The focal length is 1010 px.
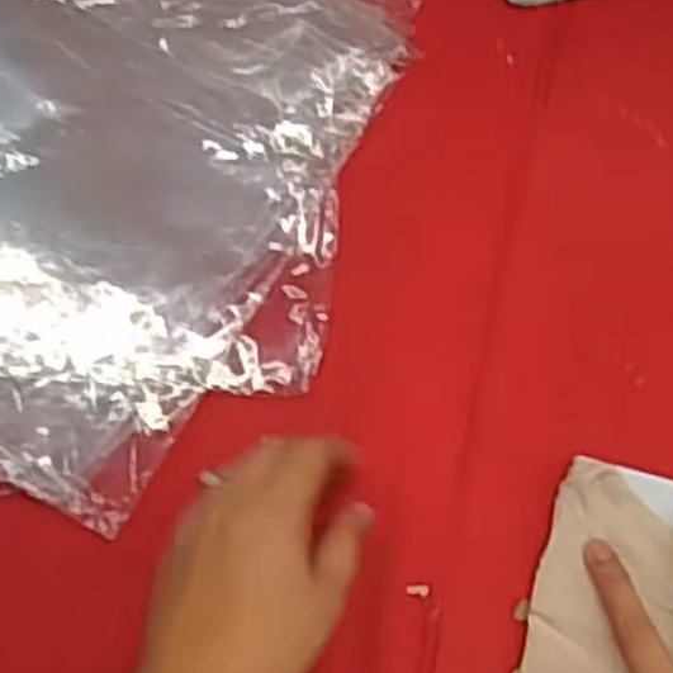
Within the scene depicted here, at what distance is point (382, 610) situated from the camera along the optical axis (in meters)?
0.547

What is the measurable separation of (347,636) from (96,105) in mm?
356

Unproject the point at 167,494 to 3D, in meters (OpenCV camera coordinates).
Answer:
(-0.093, 0.088, 0.574)

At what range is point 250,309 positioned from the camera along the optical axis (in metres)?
0.598

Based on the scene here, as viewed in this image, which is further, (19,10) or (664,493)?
(19,10)

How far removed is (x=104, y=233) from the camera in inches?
24.42

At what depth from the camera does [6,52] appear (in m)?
0.650

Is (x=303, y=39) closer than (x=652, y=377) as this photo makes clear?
No

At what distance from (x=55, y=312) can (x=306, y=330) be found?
14.6 centimetres

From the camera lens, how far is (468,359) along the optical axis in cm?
58.2

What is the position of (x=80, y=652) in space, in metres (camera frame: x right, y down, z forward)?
(-0.141, 0.174, 0.578)

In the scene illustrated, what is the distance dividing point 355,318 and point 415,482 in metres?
0.101

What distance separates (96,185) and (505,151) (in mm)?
250

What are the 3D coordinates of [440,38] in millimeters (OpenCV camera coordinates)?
(66, -189, 636)

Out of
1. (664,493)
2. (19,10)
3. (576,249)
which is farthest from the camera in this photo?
(19,10)

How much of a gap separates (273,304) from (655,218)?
0.773ft

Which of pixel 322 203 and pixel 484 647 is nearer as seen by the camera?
pixel 484 647

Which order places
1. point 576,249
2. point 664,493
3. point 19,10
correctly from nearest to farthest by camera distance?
point 664,493 < point 576,249 < point 19,10

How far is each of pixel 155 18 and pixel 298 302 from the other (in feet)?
0.716

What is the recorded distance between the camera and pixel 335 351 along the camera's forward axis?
23.11 inches

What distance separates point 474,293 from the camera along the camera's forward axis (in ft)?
1.949

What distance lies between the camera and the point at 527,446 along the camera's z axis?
56.3 cm

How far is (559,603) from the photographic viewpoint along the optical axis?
0.529 metres
